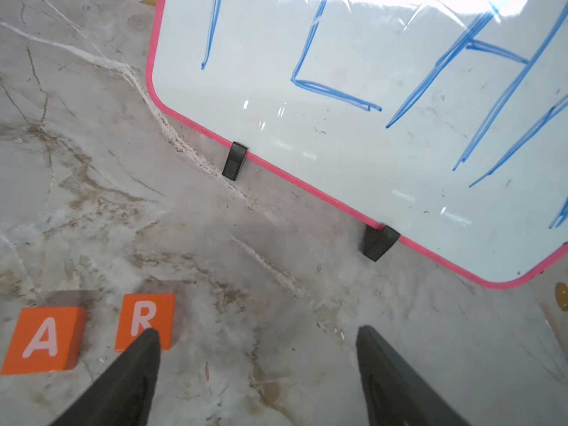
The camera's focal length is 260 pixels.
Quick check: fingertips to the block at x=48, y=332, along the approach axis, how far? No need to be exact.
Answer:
3 cm.
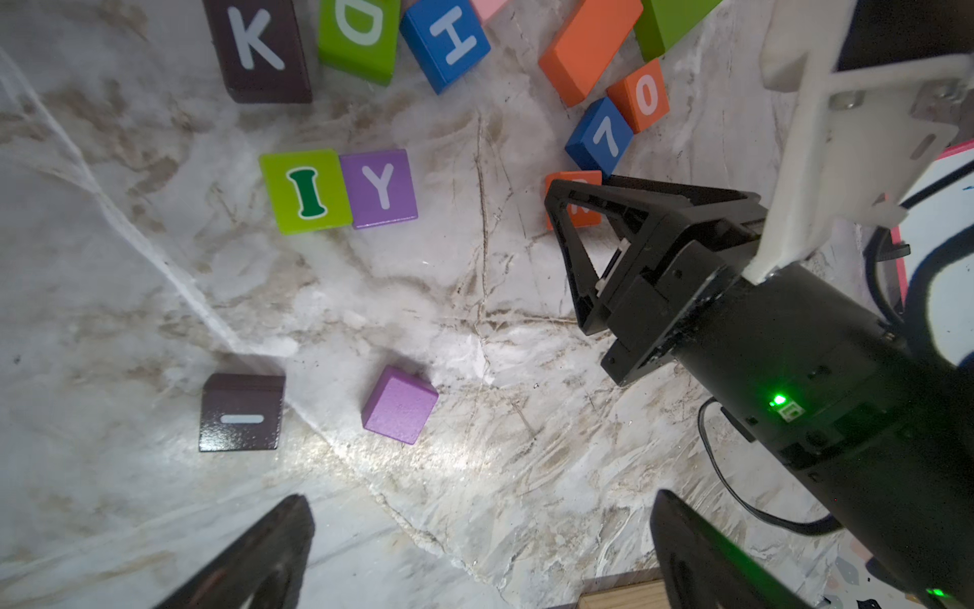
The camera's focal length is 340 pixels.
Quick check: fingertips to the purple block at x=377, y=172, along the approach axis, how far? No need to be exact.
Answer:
10 cm.
